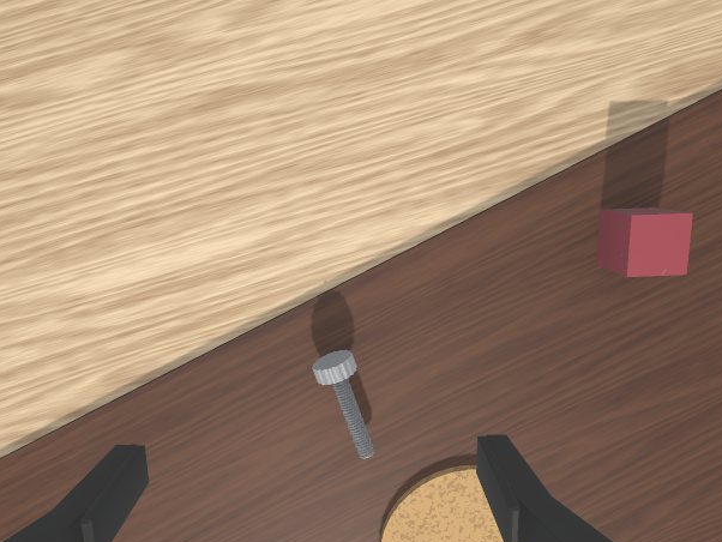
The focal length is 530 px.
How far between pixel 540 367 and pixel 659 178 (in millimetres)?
103

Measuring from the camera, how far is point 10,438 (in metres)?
0.251

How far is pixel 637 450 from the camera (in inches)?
10.55

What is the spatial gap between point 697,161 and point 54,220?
0.950 ft

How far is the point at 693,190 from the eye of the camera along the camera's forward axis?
24.1 cm

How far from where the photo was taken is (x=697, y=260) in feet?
0.815

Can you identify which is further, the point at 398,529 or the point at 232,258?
the point at 398,529

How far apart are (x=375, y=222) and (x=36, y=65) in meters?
0.156

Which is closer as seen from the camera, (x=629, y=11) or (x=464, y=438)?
(x=629, y=11)

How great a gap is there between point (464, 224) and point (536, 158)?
0.044 metres

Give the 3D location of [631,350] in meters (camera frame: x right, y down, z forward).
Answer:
(0.132, 0.039, 0.256)

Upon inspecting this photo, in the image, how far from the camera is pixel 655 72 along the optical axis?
23.2 cm

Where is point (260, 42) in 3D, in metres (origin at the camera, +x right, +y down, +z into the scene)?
(-0.042, -0.096, 0.221)

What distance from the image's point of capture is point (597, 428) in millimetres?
264

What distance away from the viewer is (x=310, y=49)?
222 mm

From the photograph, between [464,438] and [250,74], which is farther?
[464,438]

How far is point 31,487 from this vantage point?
0.254 m
